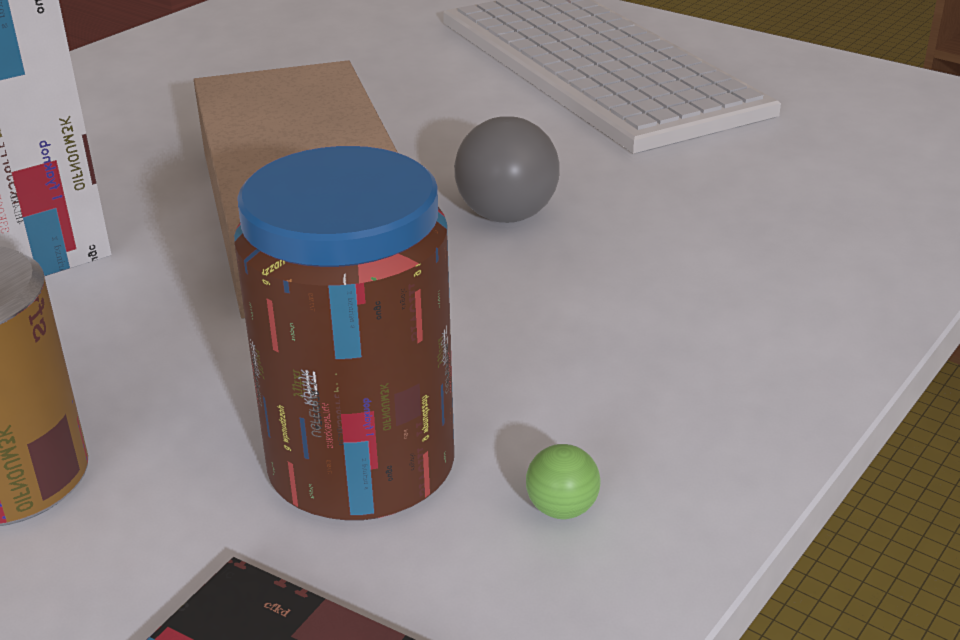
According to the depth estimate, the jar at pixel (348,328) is 492 millimetres from the camera.
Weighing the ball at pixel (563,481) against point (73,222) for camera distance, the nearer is the ball at pixel (563,481).
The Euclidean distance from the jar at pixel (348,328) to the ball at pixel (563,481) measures 120 millimetres.
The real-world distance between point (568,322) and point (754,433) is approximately 132 millimetres.
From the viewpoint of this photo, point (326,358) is 500 millimetres away.
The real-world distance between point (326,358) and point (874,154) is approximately 514 millimetres.
